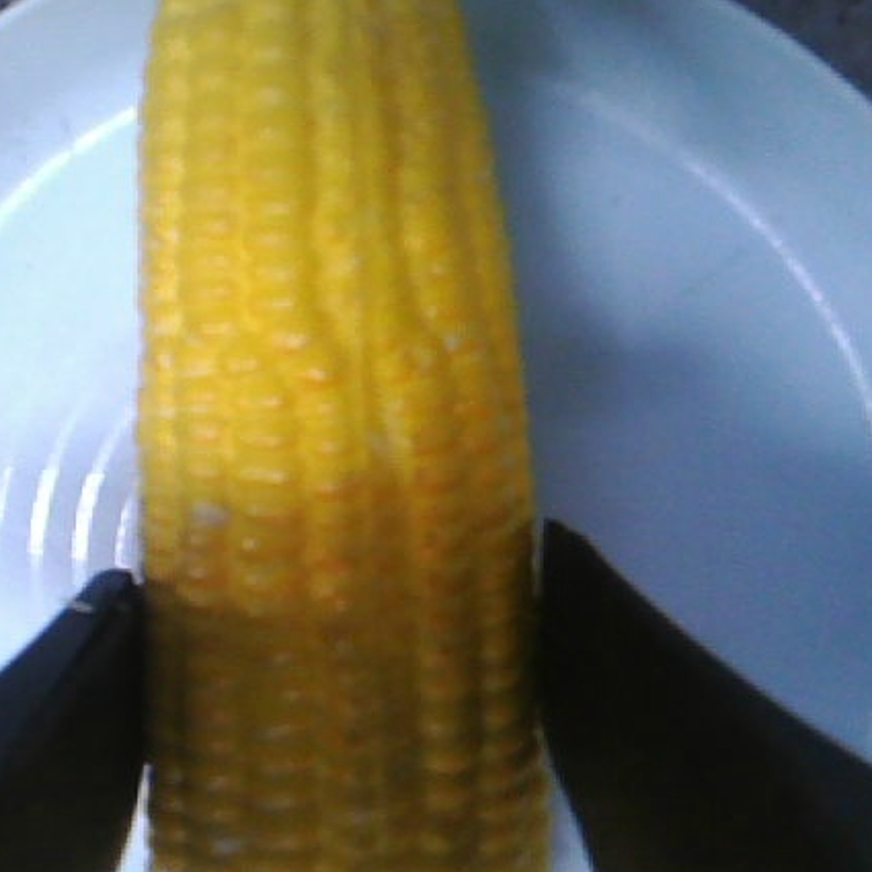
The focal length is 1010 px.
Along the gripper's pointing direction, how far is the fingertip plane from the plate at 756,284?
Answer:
Approximately 3.0 cm.
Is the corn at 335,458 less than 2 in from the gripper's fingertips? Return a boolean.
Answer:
true
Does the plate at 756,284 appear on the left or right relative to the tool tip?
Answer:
Right, judging by the image.
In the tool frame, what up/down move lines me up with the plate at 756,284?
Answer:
The gripper should go 3.4 cm up.
